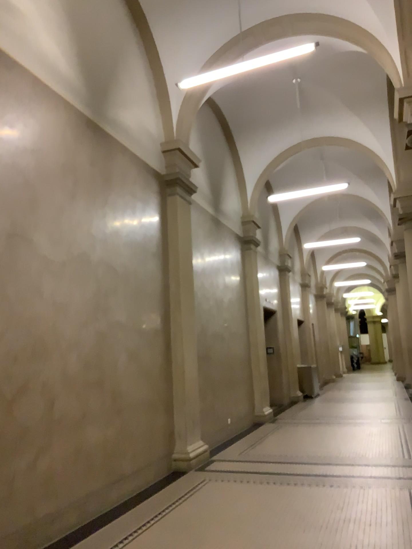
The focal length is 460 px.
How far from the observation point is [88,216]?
497 centimetres

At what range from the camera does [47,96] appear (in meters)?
4.56

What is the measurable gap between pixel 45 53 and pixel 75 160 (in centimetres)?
106

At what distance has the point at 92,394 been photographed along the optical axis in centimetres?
472

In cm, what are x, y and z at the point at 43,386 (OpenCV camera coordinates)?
(-141, 102, 402)

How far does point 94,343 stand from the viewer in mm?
4836

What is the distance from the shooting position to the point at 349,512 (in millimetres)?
4145

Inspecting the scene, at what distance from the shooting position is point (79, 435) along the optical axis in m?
4.45

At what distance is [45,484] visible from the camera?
393cm

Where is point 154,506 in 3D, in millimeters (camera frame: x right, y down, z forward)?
(-505, 2374, 4609)

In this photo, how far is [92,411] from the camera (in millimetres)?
4695

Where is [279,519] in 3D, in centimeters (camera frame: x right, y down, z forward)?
(66, 225, 414)

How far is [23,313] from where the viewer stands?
389 centimetres

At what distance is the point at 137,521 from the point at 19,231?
112 inches
